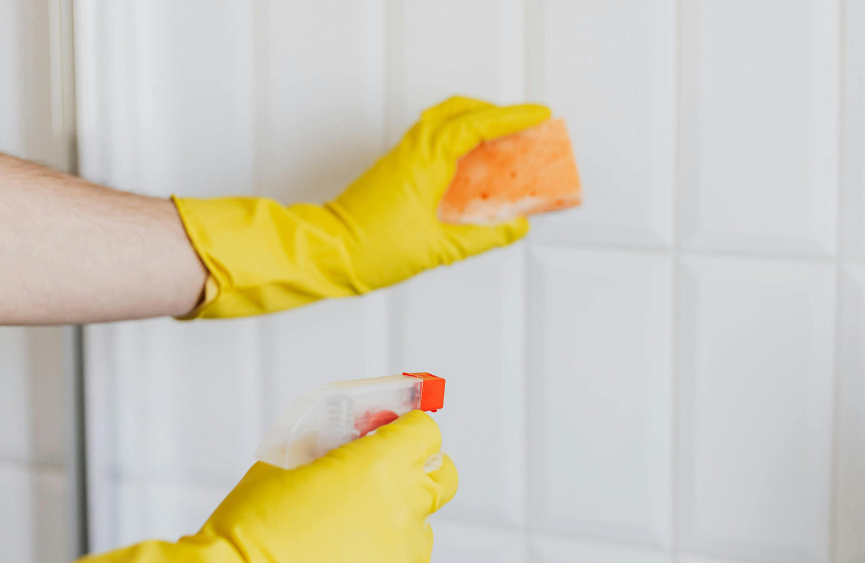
- larger camera distance the spray bottle near <347, 416> or the orange sponge near <515, 178>: the orange sponge
